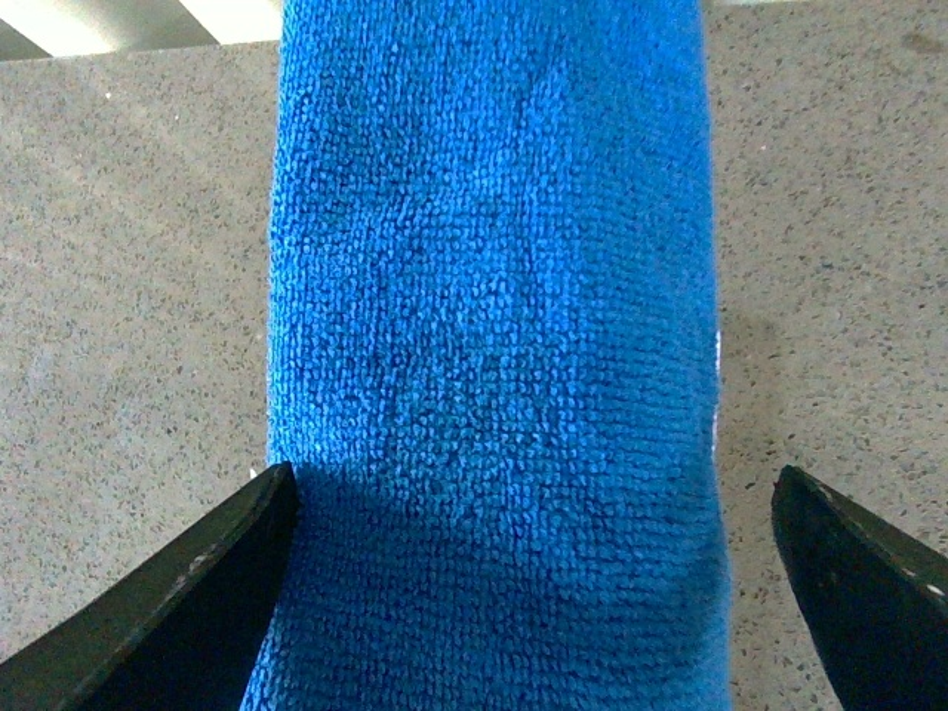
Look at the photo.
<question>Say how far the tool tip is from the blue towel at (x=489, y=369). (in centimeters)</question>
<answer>2.4</answer>
